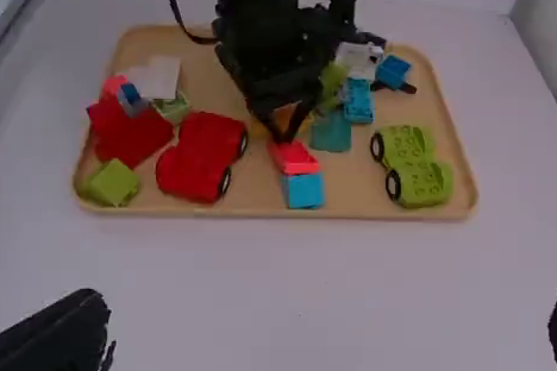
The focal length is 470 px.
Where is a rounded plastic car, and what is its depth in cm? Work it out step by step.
Location: (196, 153)
Endpoints: (175, 144), (230, 169)
Apparent size = √((230 - 175)² + (169 - 144)²) = 60 px
Actual size ≈ 5.6 cm
Depth = focal length × actual size / apparent size = 470 × 5.6 / 60 = 43.9 cm
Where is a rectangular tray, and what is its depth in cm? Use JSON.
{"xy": [357, 194], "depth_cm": 45.2}
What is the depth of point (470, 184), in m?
0.48
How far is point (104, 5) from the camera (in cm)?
59.0
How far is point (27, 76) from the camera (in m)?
0.48
